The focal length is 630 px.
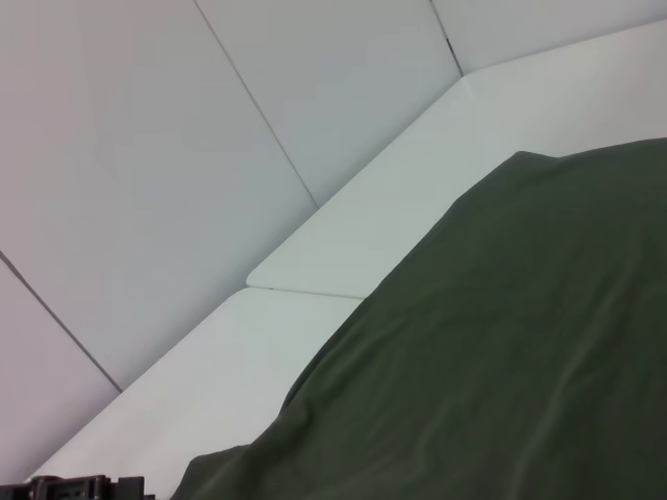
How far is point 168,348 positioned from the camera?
881 mm

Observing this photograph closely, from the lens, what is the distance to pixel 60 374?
80.0 cm

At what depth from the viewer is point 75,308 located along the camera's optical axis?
80.3 centimetres

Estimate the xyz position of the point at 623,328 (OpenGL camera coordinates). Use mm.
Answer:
(196, -53, -440)

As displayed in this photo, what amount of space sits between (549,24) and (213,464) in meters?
0.807

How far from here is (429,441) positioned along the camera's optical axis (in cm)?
44.8

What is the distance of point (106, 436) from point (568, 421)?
538 millimetres

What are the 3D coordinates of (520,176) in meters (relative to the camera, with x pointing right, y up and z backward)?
(0.202, 0.084, -0.707)

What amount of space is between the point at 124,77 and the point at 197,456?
485mm

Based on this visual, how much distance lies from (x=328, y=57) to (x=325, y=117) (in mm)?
90

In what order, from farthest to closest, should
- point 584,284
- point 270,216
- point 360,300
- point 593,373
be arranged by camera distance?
point 270,216, point 360,300, point 584,284, point 593,373

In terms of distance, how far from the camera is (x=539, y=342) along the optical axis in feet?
1.551

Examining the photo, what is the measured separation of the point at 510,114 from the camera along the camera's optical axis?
88.0cm

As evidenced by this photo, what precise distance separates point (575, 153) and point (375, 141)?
42.8 centimetres

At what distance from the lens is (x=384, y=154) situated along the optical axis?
102.4 cm

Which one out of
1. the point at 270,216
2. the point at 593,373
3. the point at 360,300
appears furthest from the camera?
the point at 270,216

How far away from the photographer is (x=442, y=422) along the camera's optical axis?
45.6cm

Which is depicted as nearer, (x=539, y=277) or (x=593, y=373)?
(x=593, y=373)

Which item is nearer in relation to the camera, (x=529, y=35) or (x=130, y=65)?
(x=130, y=65)

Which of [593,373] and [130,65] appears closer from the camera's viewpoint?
[593,373]

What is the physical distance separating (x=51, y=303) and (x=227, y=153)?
30.7cm

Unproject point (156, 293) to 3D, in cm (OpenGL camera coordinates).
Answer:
(-25.0, -5.7, -86.5)

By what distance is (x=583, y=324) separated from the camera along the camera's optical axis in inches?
18.28
